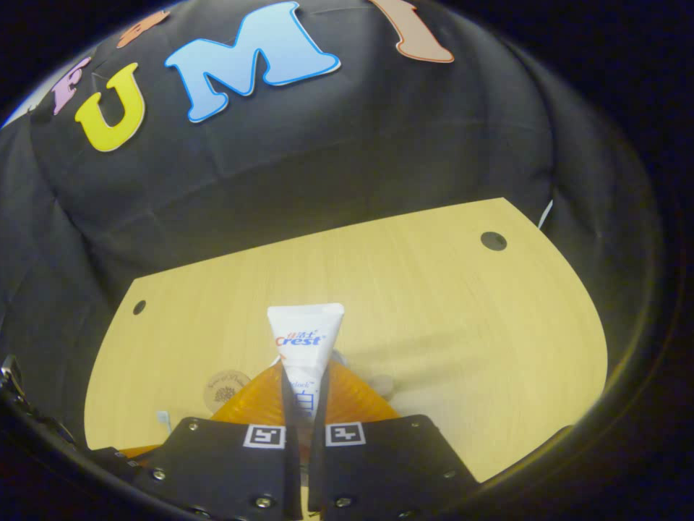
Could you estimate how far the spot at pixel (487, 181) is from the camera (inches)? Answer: 20
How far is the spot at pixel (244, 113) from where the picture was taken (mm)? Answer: 368
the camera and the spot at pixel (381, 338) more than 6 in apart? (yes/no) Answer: Yes.
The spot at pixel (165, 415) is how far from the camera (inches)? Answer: 8
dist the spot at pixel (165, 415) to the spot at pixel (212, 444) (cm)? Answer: 35
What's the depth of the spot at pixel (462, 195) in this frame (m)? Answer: 0.53
